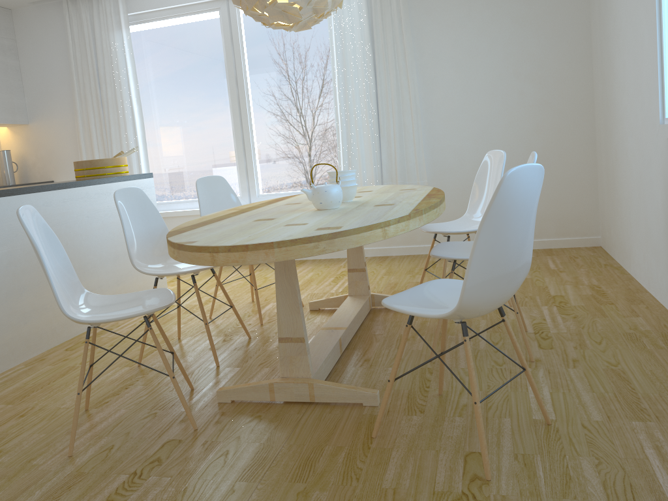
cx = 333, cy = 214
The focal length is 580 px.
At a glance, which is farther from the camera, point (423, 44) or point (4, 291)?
point (423, 44)

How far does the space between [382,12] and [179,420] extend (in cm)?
376

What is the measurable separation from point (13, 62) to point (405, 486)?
5852 millimetres

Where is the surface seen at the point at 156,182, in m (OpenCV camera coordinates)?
(-1.78, -0.32, 5.79)

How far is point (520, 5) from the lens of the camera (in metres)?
4.65

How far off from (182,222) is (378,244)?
6.43 ft

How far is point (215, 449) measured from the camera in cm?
201

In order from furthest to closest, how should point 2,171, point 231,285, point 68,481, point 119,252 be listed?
point 2,171 > point 231,285 > point 119,252 > point 68,481

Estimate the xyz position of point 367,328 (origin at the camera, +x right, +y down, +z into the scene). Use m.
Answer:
(0.19, 0.63, 3.18)

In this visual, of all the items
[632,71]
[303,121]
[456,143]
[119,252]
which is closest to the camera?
[632,71]

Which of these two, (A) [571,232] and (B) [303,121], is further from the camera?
(B) [303,121]

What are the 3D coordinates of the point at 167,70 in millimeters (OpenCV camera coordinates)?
(-1615, -1395, 5595)

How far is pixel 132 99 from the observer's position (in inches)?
218

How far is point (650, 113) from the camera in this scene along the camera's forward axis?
3.10 metres

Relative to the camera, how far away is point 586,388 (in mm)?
2204

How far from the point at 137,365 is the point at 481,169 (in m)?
2.27

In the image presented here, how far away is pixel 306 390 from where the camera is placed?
7.50 feet

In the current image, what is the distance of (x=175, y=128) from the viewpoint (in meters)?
5.66

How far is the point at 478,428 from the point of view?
5.60ft

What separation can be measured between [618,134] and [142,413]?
3366 mm

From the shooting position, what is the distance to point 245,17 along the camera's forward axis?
5331 mm

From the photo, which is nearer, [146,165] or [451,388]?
[451,388]

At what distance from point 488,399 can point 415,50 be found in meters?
3.43
